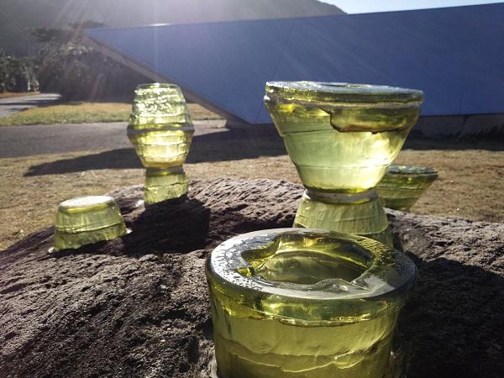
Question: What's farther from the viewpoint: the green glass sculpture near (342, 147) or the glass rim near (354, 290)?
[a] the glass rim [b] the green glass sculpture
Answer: [b] the green glass sculpture

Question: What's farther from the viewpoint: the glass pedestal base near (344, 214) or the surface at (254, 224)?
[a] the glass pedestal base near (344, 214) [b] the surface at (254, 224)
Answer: [b] the surface at (254, 224)

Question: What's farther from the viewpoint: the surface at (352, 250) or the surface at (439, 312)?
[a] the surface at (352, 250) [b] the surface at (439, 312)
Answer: [b] the surface at (439, 312)

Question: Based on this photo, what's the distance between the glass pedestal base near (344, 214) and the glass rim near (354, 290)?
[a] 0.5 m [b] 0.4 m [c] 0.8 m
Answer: [b] 0.4 m

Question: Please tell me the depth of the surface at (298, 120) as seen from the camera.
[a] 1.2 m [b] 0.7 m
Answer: [a] 1.2 m

